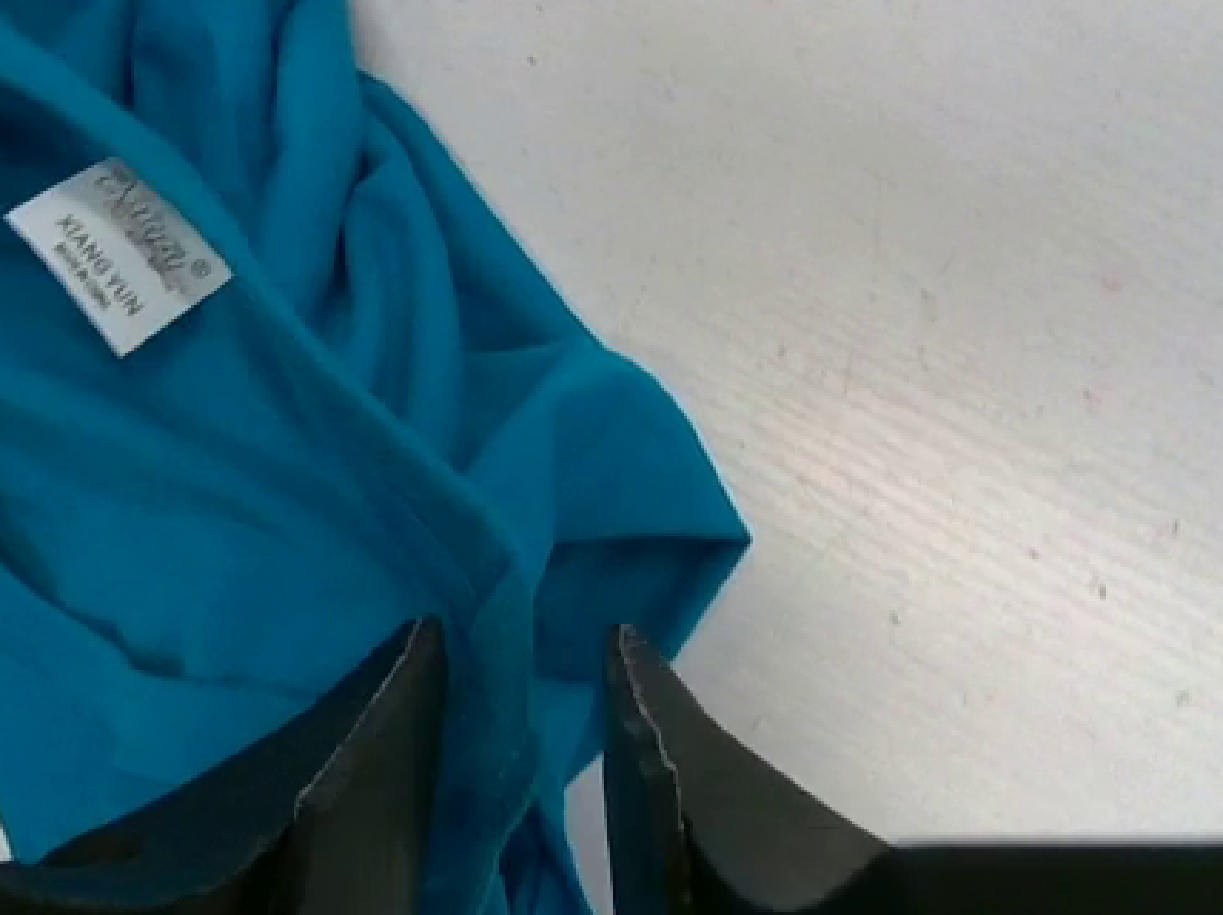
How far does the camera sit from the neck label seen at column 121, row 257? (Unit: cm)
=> 16.6 centimetres.
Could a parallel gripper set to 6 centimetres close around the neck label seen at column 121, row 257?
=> Yes.
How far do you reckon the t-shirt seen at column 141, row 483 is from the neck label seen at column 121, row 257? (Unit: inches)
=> 1.4 inches.
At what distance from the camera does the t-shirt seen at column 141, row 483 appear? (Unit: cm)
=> 18.1 centimetres.
